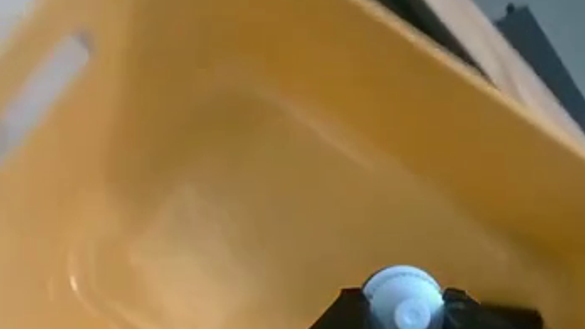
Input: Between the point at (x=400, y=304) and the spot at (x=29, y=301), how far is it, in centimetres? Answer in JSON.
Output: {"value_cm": 15}
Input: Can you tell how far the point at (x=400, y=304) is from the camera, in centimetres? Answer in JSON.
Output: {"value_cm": 10}
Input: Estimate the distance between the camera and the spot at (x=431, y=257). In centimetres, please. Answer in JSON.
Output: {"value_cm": 20}
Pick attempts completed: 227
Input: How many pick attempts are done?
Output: 227 pick attempts have been completed.
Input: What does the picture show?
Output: A blurry close view into an empty-looking orange-yellow plastic bin, with a round white object between dark gripper parts at the bottom edge.
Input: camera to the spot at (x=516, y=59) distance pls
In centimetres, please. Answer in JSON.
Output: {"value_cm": 23}
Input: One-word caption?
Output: Bin
